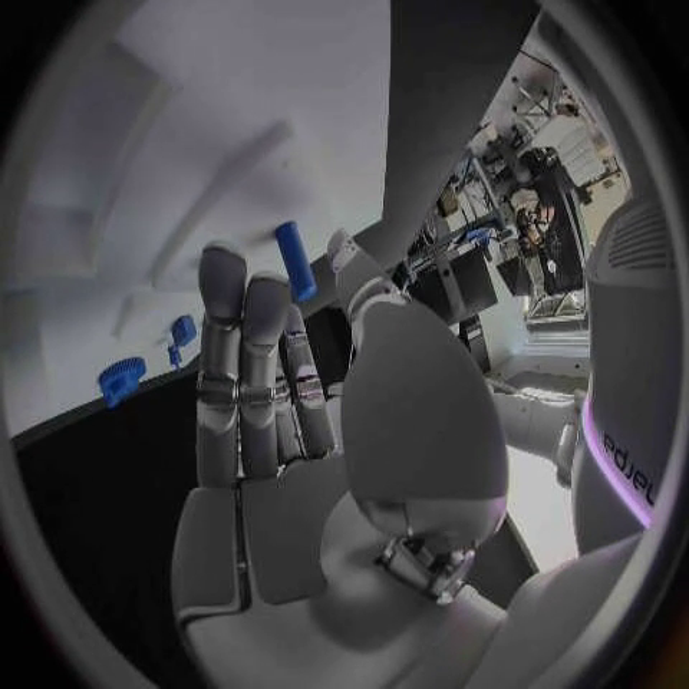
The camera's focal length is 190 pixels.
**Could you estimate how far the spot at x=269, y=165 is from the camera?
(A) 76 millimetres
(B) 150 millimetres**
(A)

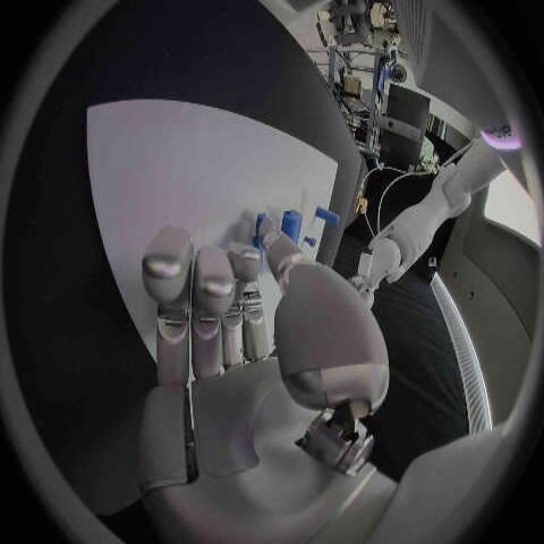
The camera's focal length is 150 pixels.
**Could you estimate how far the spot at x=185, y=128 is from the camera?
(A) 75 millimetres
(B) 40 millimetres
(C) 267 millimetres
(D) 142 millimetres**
(A)

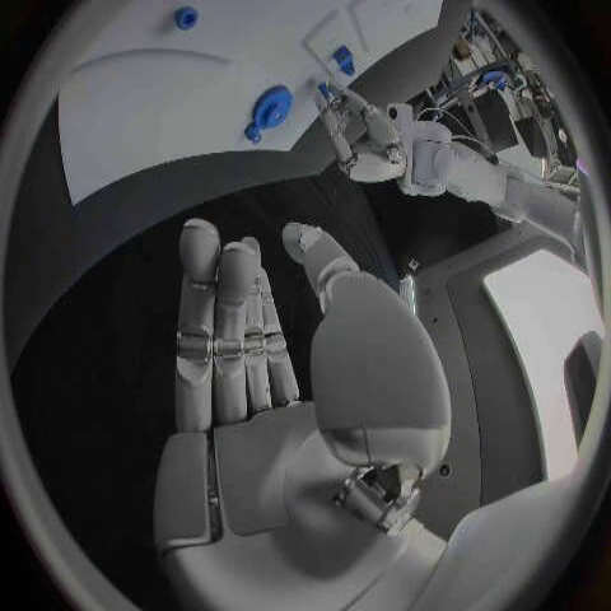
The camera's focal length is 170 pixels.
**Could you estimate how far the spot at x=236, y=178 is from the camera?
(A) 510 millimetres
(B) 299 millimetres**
(B)

